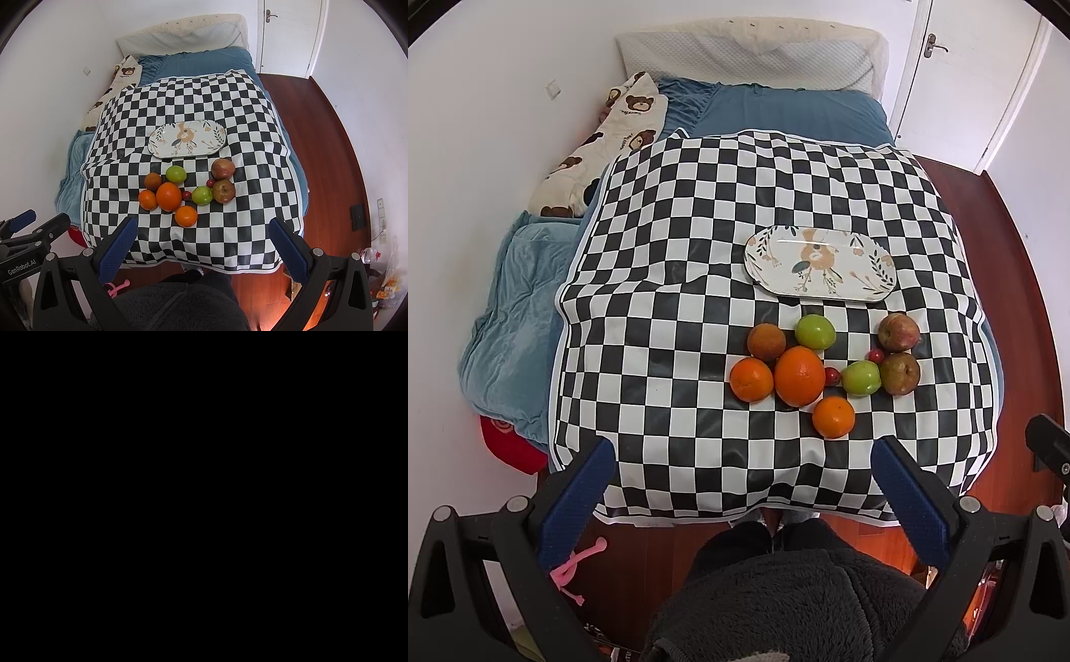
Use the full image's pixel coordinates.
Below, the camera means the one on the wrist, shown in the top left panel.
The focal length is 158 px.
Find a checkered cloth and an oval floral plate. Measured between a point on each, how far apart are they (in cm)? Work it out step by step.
Checkered cloth: at (242, 127), depth ≈ 53.4 cm
Oval floral plate: at (187, 138), depth ≈ 56.1 cm
Gap across the image ≈ 20.0 cm
Depth gap = 56.1 - 53.4 = 2.7 cm
Distance = √(gap across the image² + depth gap²) = √(20.0² + 2.7²) = 20.2 cm
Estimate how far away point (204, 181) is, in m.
0.483
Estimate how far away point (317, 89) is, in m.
1.665
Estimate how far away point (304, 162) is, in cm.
126.0
